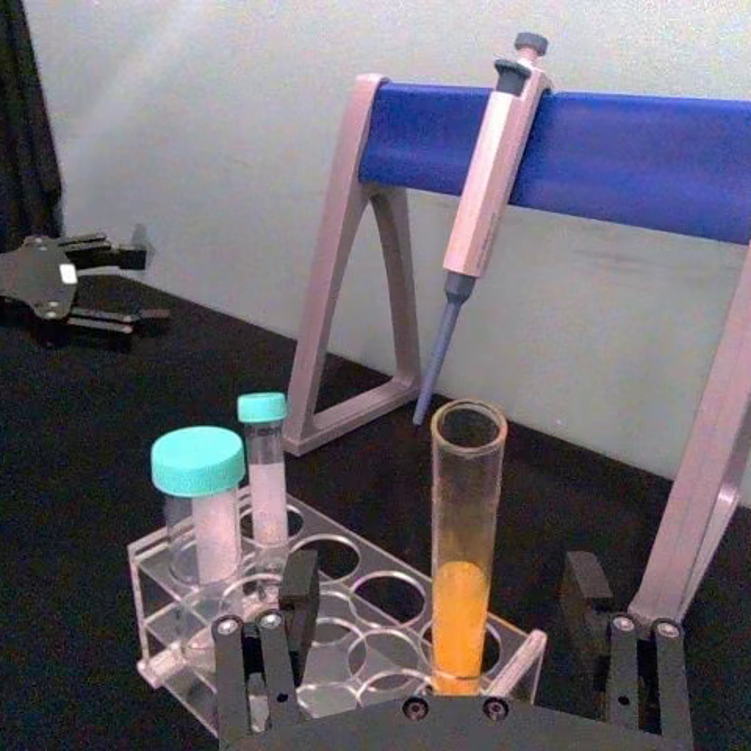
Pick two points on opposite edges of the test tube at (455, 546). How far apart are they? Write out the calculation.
Actual span ≈ 1.7 cm
Edges: (432, 544), (492, 551)
Span in the image = √((492 - 432)² + (551 - 544)²) = 60 px
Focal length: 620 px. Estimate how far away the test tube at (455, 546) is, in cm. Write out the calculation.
Distance = focal length × actual span / span in the image = 620 × 1.7 / 60 = 17.6 cm
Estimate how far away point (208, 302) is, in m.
0.782
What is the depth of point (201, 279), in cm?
77.9
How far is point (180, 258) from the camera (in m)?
0.792
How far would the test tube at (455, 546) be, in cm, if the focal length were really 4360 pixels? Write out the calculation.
Distance = focal length × actual span / span in the image = 4360 × 1.7 / 60 = 123.5 cm
